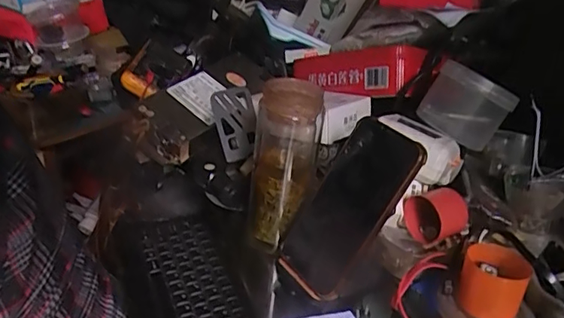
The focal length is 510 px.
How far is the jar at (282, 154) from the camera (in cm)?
50.9
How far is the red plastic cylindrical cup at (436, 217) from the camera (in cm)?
46.9
